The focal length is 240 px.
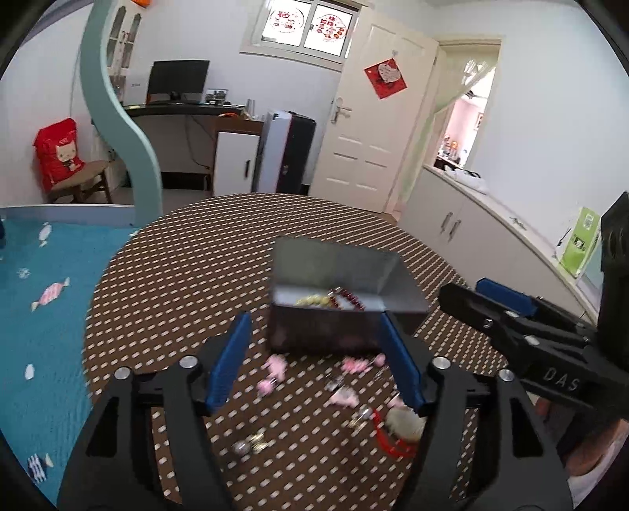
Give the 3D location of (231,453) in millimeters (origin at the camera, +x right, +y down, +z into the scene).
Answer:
(-59, 141, 119)

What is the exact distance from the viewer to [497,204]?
3.455ft

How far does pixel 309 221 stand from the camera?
425 millimetres

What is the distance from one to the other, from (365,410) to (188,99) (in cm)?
220.2

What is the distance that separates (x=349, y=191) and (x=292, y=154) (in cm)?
84.2

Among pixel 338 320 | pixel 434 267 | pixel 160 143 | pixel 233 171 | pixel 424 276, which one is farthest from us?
pixel 160 143

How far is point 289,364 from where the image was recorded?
197mm

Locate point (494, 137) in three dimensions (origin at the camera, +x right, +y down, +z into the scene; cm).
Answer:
(118.7, -76.3, 112.8)

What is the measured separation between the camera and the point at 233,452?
4.72 inches

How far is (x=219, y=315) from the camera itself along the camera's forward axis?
21.9 cm

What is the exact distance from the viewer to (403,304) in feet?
0.77

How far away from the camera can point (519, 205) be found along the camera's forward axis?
101.0 cm

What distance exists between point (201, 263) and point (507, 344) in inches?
11.68

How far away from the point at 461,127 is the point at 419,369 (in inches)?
200.57

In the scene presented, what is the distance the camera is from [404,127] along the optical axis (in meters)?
1.97

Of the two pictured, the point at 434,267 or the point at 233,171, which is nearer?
the point at 434,267

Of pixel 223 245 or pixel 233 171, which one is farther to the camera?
pixel 233 171
